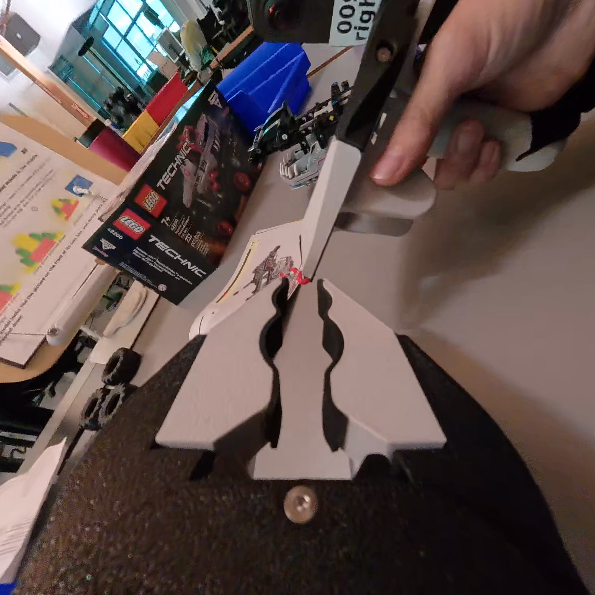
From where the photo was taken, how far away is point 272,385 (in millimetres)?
77

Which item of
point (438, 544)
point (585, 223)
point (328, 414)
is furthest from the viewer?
point (585, 223)

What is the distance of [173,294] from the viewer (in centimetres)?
43.1

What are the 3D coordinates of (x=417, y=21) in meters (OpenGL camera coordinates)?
(0.051, 0.115, -0.123)

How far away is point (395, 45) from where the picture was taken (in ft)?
0.399

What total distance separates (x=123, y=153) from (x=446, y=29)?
0.619 meters

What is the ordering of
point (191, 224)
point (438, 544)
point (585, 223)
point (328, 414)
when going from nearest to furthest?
point (438, 544), point (328, 414), point (585, 223), point (191, 224)

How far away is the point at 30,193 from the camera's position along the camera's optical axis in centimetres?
41.1

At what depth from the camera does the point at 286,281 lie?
141 mm

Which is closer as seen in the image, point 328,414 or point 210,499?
point 210,499

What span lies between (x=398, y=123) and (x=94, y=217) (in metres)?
0.459

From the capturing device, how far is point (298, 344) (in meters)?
0.251

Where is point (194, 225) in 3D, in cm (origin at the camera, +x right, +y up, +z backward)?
(-14.4, 9.9, -40.6)

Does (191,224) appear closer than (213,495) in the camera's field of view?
No

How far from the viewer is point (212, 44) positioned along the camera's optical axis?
12.784 ft

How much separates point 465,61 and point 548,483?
0.189 m

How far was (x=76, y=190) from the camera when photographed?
43.1cm

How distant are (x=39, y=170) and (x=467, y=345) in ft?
1.904

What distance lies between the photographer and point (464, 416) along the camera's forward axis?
6.7 centimetres

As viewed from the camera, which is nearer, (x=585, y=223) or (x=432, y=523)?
(x=432, y=523)

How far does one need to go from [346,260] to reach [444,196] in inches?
3.84

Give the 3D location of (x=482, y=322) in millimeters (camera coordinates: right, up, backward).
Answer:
(114, -17, -170)

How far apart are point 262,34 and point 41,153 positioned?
432 millimetres
